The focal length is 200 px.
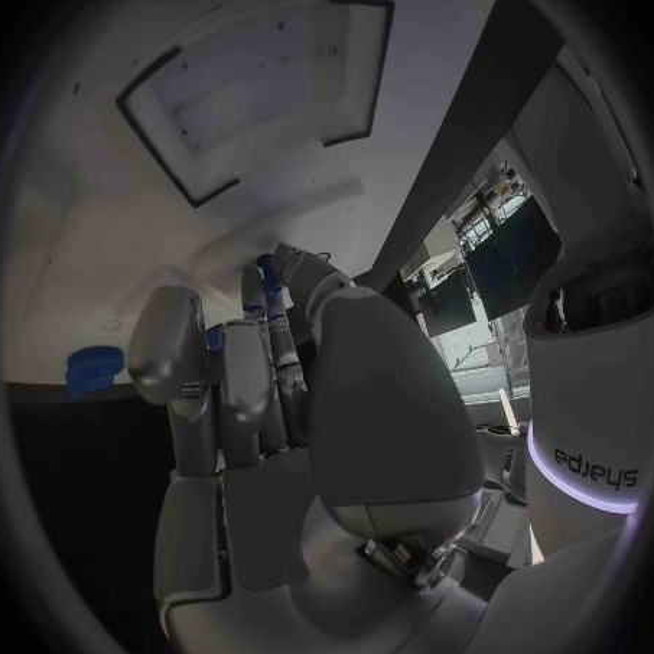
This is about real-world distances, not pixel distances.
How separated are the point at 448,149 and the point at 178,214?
0.169 metres

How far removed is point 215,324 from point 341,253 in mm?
134

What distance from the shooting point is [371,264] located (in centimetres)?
25.7

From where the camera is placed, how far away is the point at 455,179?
0.464 feet

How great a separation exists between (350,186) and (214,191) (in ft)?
0.264

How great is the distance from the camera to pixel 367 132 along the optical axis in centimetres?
5.6

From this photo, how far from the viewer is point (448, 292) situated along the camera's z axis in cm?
140.1

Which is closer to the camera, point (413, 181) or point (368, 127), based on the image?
point (368, 127)

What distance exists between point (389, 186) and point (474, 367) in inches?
151.06

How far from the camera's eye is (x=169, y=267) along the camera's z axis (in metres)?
0.088

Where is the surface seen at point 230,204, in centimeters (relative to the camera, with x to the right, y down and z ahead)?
(-4.7, -4.8, 8.0)

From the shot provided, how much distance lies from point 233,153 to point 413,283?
2466 mm

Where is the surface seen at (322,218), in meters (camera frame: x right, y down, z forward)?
(-0.002, -0.055, 0.115)

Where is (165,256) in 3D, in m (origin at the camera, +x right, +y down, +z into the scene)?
(-0.087, -0.031, 0.080)

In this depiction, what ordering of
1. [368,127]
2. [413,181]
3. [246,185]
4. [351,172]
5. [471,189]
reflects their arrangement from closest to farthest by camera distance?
[368,127]
[246,185]
[351,172]
[413,181]
[471,189]

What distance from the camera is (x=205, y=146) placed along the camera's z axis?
38 millimetres

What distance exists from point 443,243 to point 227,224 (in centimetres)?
168.3

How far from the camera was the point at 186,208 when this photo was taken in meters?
0.067

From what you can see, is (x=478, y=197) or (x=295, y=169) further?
(x=478, y=197)

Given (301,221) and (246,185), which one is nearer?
(246,185)

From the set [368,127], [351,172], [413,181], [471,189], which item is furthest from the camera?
[471,189]

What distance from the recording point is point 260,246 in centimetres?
11.1

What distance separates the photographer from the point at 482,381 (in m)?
2.764
